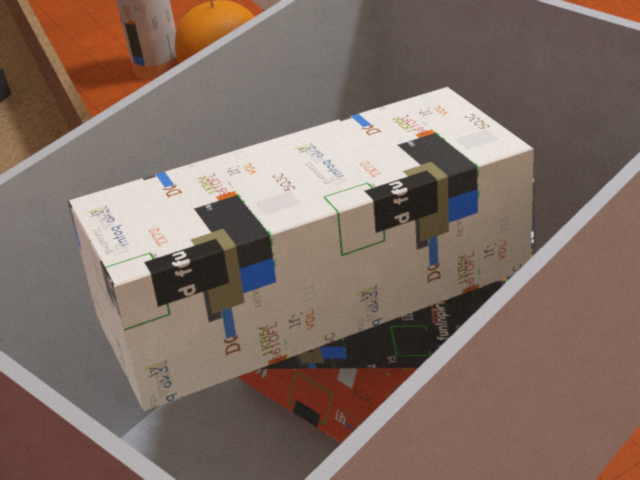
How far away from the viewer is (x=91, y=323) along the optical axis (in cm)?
63.8

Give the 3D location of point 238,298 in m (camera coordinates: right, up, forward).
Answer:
(-0.036, -0.026, 0.483)

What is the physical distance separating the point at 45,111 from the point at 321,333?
0.58m

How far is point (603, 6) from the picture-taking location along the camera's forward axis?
1.05 meters

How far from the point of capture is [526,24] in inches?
25.65

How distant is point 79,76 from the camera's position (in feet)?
3.46

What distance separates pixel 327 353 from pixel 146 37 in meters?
0.50

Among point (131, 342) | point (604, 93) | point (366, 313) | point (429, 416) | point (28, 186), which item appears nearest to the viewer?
point (429, 416)

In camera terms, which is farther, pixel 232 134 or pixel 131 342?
pixel 232 134

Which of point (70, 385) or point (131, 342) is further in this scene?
point (70, 385)

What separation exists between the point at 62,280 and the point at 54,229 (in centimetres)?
3.4

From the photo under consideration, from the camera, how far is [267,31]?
25.90 inches

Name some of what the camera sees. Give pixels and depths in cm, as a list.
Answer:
- box (302,240): 48.3 cm

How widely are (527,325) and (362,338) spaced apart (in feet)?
0.46

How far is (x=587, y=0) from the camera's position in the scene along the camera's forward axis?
1067 millimetres

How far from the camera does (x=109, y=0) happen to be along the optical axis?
3.838 feet

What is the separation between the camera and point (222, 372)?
50.0 cm

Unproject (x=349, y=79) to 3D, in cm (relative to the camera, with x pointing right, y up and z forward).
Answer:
(2.0, 10.9, 73.9)
